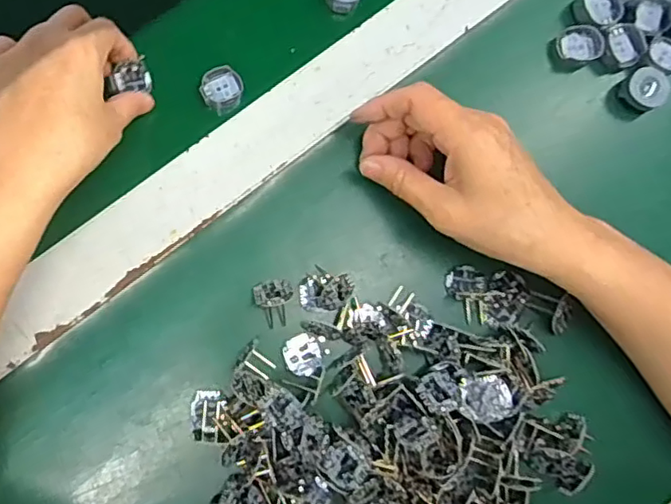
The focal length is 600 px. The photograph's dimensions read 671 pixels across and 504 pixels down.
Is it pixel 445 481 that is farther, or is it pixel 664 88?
pixel 664 88

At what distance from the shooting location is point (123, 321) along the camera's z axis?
359 mm

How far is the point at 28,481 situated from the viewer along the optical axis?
34.4cm

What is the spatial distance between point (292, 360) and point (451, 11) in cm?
26.2

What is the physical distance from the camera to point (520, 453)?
396mm

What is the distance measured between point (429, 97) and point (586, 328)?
17.2 cm

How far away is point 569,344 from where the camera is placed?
0.41 m

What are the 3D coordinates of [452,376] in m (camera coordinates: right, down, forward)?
(0.063, 0.070, 0.377)

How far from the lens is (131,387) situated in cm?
35.7

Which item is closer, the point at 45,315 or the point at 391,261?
the point at 45,315

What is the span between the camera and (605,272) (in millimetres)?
349

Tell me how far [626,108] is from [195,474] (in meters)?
0.36

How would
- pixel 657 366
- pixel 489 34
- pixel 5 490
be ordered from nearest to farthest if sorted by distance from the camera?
pixel 5 490 < pixel 657 366 < pixel 489 34

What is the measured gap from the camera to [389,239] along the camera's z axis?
0.40 metres

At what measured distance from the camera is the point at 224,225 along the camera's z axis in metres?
0.38

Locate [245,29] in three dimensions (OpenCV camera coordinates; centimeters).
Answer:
(-6.5, -15.8, 40.3)

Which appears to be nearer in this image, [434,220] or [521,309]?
[434,220]

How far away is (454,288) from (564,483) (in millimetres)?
123

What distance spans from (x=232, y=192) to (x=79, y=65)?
0.418 feet

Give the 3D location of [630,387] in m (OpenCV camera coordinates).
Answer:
(0.170, 0.077, 0.408)

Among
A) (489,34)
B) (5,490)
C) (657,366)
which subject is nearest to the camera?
(5,490)

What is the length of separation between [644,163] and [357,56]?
201mm

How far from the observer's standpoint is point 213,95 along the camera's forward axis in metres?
0.39
